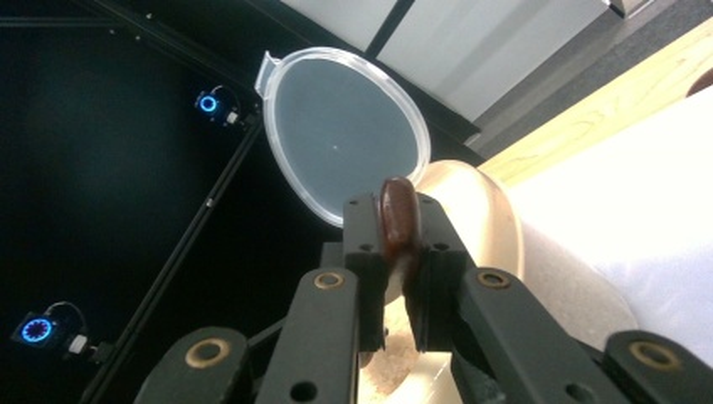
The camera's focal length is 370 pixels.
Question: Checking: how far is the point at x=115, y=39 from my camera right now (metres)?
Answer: 1.339 m or so.

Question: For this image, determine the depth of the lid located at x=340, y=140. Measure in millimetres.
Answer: 267 mm from the camera.

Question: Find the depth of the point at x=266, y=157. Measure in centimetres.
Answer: Roughly 145.1 cm from the viewpoint.

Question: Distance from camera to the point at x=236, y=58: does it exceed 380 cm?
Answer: No.

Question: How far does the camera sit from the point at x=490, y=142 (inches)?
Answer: The depth is 76.2 in.

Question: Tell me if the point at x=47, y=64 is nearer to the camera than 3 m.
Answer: Yes.

